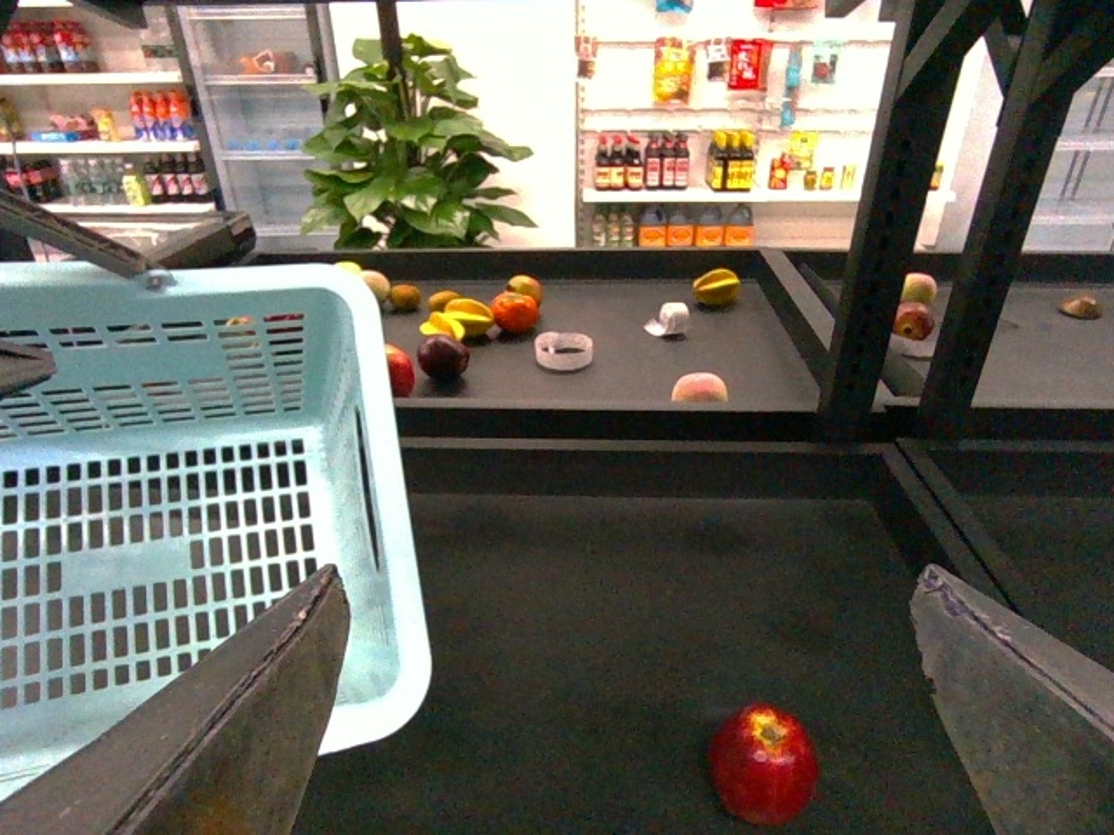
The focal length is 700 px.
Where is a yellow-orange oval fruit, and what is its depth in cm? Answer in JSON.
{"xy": [467, 317], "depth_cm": 126.0}
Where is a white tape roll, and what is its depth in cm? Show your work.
Pixel: (561, 348)
Endpoints: (535, 353), (594, 353)
Size in the image = 594 - 535 = 59 px
Real size ≈ 10.1 cm
Depth = focal length × real size / size in the image = 700 × 10.1 / 59 = 119.8 cm
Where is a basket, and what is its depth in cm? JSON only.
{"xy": [176, 472], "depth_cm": 53.5}
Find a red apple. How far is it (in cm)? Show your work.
Pixel: (765, 762)
Endpoints: (715, 790), (811, 742)
Size in the image = √((811 - 715)² + (790 - 742)²) = 107 px
Real size ≈ 7.8 cm
Depth = focal length × real size / size in the image = 700 × 7.8 / 107 = 51.0 cm
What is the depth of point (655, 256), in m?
1.538
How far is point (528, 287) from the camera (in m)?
1.368
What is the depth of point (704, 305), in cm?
140.9
